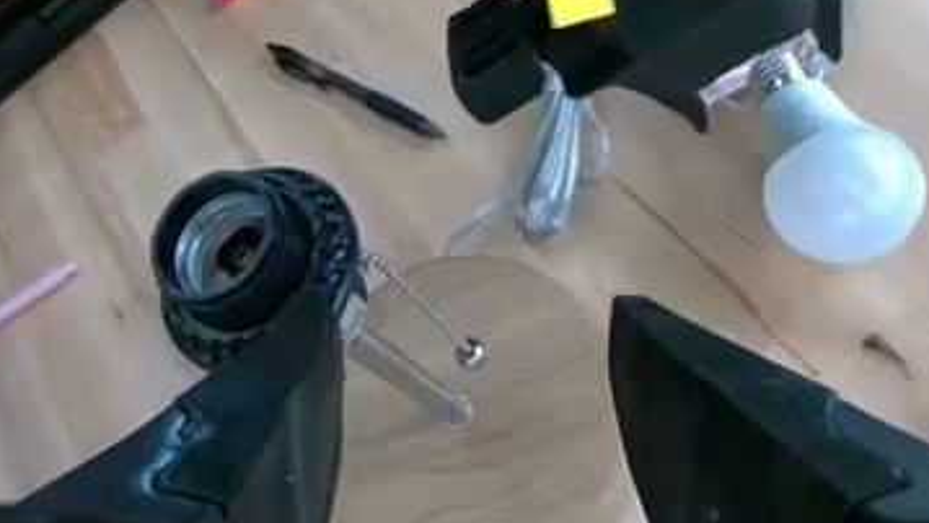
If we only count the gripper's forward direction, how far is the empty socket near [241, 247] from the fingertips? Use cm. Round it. 7 centimeters
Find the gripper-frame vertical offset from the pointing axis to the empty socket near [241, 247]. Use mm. down: 21 millimeters
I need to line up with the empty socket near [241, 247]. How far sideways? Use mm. left: 45 millimeters
